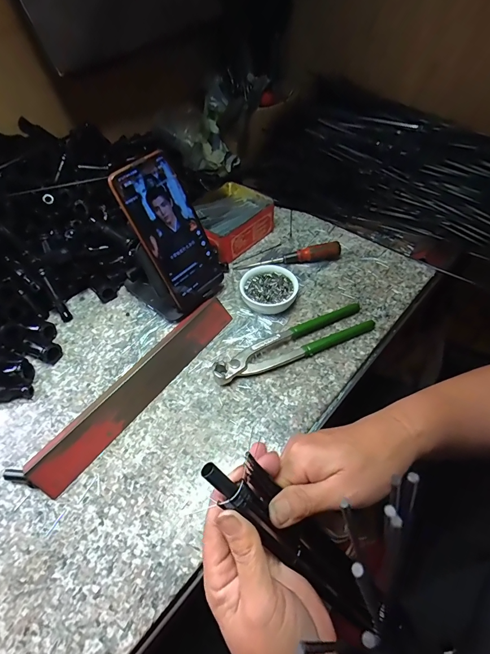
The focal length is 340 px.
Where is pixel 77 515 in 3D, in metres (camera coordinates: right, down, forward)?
(-0.147, 0.165, 0.300)

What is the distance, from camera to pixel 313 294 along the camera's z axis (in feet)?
1.511

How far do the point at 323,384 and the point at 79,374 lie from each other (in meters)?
0.277

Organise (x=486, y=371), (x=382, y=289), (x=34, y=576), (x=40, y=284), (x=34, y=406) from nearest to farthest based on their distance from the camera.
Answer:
(x=34, y=576)
(x=486, y=371)
(x=34, y=406)
(x=40, y=284)
(x=382, y=289)

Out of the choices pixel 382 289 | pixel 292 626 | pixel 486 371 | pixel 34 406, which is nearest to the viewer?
pixel 292 626

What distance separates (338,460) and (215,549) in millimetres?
101

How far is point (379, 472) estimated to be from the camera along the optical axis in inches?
9.32

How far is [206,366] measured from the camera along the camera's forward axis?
392 mm

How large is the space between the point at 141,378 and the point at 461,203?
536 millimetres

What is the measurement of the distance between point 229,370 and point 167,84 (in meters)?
0.606

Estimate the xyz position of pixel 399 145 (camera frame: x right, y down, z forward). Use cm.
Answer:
(26.6, -31.2, 58.7)

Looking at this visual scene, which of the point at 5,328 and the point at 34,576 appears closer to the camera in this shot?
the point at 34,576

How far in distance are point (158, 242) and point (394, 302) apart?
1.005 ft

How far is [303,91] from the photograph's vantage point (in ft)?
2.463

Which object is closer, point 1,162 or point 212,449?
point 212,449

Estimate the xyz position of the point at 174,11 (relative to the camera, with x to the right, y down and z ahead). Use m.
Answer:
(-0.118, -0.529, 0.574)

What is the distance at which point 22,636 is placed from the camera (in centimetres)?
25.0

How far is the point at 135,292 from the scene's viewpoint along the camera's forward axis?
46.3cm

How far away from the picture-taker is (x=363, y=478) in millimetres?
234

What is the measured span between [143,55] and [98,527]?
29.21 inches

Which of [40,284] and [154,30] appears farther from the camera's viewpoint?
[154,30]

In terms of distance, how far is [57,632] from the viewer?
0.825ft

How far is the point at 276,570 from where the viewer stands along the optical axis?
0.785ft
